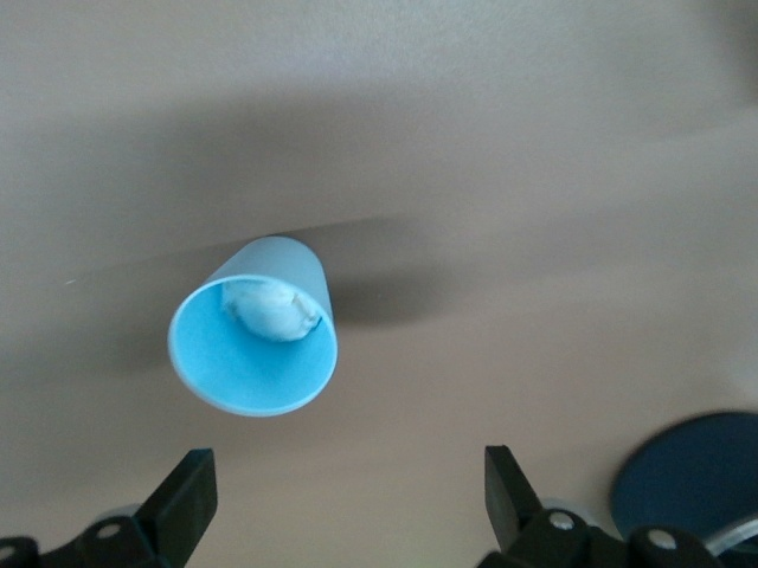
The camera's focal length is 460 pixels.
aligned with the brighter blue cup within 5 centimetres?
No.
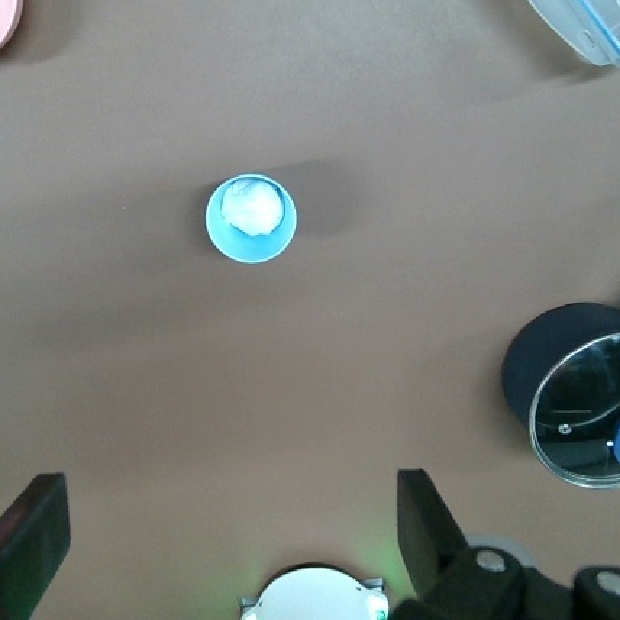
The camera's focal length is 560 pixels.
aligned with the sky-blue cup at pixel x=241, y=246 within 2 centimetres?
No.
